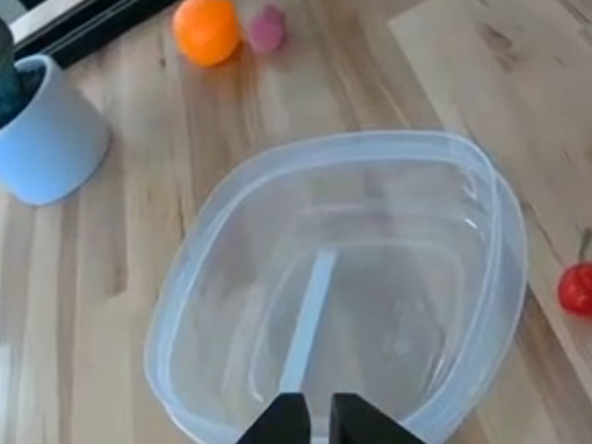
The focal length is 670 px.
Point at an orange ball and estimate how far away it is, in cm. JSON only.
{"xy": [206, 27], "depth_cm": 50.3}
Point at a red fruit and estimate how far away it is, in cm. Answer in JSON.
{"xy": [588, 282], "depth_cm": 27.2}
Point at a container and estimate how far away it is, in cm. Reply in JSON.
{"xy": [342, 288], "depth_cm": 34.6}
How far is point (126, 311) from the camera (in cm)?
41.7
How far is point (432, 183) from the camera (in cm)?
35.5
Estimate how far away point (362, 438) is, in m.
0.087
